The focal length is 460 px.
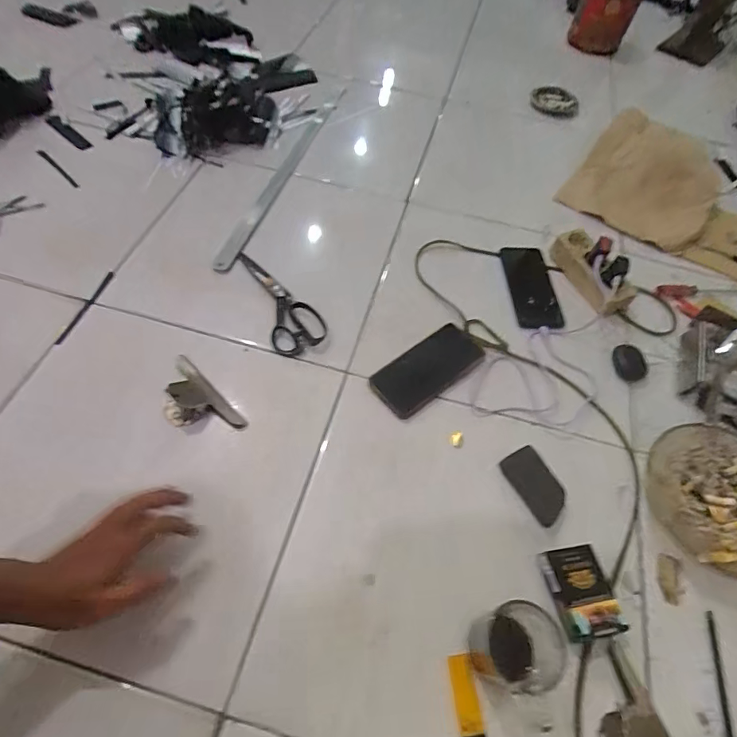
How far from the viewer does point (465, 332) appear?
2.259ft

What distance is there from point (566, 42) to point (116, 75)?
119.7 cm

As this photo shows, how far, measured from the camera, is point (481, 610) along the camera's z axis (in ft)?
1.559

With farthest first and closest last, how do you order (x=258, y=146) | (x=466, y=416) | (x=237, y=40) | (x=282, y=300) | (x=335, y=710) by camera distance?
(x=237, y=40) → (x=258, y=146) → (x=282, y=300) → (x=466, y=416) → (x=335, y=710)

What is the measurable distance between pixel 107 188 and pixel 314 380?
0.520 m

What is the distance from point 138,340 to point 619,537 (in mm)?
675

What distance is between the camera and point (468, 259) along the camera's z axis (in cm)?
78.7

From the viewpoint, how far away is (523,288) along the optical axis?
79.2 cm

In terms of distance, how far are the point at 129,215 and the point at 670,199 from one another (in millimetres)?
1031

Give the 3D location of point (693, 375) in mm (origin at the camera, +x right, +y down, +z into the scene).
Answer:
(475, 10, 668)

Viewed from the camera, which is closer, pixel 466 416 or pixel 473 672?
pixel 473 672

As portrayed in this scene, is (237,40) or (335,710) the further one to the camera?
(237,40)

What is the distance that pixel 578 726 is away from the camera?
17.39 inches

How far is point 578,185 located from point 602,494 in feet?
2.247

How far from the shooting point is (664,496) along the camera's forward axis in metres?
0.544

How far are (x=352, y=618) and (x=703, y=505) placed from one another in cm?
42.3

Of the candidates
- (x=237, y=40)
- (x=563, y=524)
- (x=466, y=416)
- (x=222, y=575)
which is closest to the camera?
(x=222, y=575)

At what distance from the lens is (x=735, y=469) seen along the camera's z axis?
1.829ft

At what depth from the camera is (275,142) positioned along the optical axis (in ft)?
2.992

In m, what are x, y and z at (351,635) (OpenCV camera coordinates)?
(-0.018, 0.274, 0.469)

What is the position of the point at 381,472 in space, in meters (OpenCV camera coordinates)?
(0.017, 0.131, 0.577)

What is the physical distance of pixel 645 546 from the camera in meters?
0.544

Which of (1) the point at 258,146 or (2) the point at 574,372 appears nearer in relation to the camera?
(2) the point at 574,372
